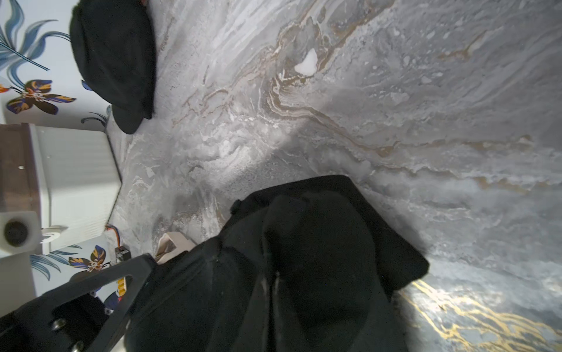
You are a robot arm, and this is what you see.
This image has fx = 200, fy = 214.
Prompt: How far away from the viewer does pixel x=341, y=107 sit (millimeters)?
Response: That's 154 mm.

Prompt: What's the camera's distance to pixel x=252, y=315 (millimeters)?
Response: It's roughly 67 mm from the lens.

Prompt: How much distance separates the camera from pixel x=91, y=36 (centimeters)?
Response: It's 28.0 cm away.

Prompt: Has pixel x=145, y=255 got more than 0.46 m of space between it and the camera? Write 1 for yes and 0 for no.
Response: 0

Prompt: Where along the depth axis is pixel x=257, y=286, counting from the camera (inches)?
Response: 3.2 in.

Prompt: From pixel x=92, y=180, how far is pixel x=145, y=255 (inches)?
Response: roughly 14.3 in

